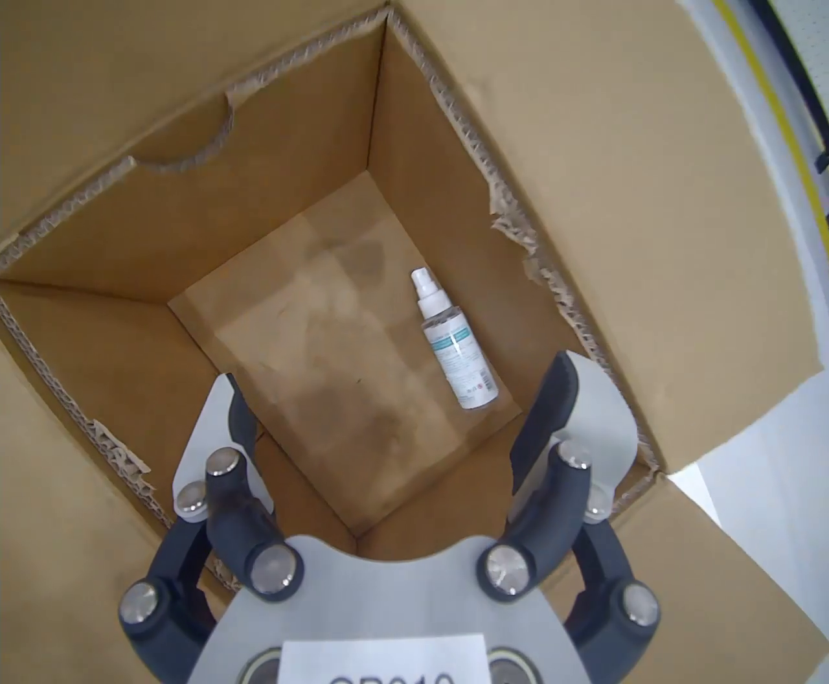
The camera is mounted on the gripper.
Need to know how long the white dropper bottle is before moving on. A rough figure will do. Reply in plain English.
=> The length of the white dropper bottle is about 135 mm.
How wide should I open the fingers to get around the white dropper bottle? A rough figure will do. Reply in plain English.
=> The breadth of the white dropper bottle is about 37 mm.
